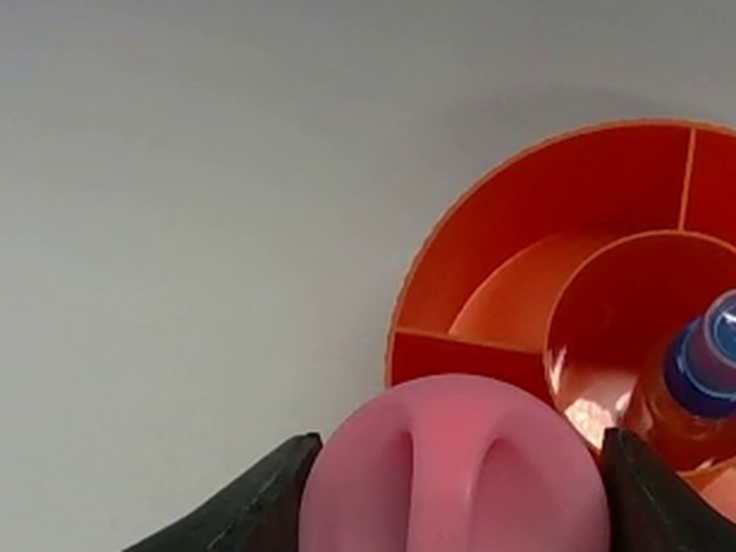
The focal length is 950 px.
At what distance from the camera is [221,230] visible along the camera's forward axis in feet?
1.262

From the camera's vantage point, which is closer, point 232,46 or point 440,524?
point 440,524

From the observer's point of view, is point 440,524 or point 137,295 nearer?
point 440,524

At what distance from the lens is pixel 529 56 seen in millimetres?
386

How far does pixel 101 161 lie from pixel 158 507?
14.4cm

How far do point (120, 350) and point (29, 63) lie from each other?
5.41 inches

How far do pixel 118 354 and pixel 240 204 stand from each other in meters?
0.075

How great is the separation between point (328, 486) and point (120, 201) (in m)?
0.295

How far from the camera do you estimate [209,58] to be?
412mm

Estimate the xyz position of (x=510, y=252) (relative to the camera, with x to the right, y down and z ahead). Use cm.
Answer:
(4.7, -0.8, 30.8)

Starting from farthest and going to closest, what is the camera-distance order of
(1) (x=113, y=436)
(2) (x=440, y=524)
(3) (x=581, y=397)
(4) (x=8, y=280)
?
(4) (x=8, y=280), (1) (x=113, y=436), (3) (x=581, y=397), (2) (x=440, y=524)

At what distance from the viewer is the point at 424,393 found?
12.5cm

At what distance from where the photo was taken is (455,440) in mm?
117

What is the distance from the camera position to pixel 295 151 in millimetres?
390

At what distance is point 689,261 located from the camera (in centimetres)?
23.5

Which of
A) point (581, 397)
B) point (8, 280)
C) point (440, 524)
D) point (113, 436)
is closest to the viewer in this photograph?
point (440, 524)

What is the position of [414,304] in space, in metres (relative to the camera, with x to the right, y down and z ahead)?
(0.014, 0.008, 0.268)

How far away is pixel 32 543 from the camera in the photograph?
0.357m

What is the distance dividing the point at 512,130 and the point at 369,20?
0.261 feet

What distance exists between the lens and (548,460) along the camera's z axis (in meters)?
0.118

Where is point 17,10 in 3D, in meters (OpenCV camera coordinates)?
(-0.149, -0.114, 0.437)

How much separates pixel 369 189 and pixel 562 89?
8.8cm

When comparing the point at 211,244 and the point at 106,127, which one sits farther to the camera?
the point at 106,127
